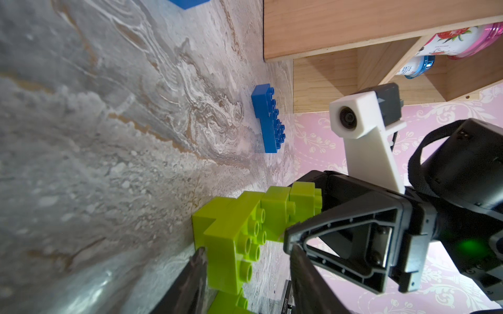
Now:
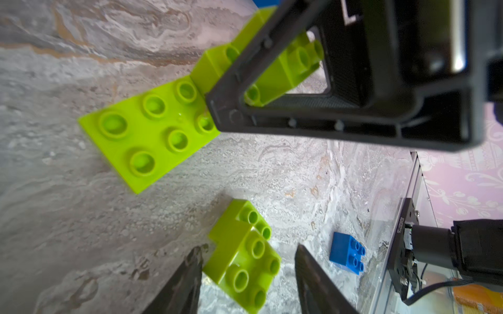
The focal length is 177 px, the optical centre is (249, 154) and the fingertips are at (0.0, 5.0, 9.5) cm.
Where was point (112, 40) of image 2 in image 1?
[206, 142]
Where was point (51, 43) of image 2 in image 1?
[181, 140]
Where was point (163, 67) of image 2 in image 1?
[221, 166]
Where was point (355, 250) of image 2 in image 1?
out of view
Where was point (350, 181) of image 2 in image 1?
[271, 265]
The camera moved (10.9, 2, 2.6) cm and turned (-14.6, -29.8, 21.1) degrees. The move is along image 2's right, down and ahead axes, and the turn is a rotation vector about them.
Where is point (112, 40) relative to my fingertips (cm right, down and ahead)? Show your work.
In image 1: (206, 142)
Lens distortion: small
Without the rotation = (206, 142) rotated by (14.6, 29.8, -21.1) degrees = (288, 95)
Parallax in x = 288 − 112 = 176 px
Pixels from centre = 288 − 249 = 39 px
Depth = (focal length × move right − pixels from centre × move ahead) ÷ parallax = (177 × 10.9 − 39 × 2.6) ÷ 176 = (1929.3 − 101.4) ÷ 176 = 1827.9 ÷ 176 = 10.4 cm
Right of the camera ≈ -8.1 cm
Down from the camera ≈ -6.3 cm
From the fingertips = (right, down, depth) − fingertips = (-8.1, -6.3, 10.4) − (0.0, 5.0, 9.5) = (-8.1, -11.3, 0.9) cm
Between the fingers? no
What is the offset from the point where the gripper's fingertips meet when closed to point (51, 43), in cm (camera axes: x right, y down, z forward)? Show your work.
In image 1: (181, 140)
Lens distortion: small
Without the rotation = (181, 140) rotated by (14.6, 29.8, -21.1) degrees = (265, 104)
Parallax in x = 265 − 51 = 214 px
Pixels from centre = 265 − 249 = 16 px
Depth = (focal length × move right − pixels from centre × move ahead) ÷ parallax = (177 × 10.9 − 16 × 2.6) ÷ 214 = (1929.3 − 41.6) ÷ 214 = 1887.7 ÷ 214 = 8.8 cm
Right of the camera ≈ -9.9 cm
Down from the camera ≈ -5.2 cm
From the fingertips = (right, down, depth) − fingertips = (-9.9, -5.2, 8.8) − (0.0, 5.0, 9.5) = (-9.9, -10.2, -0.7) cm
Between the fingers? no
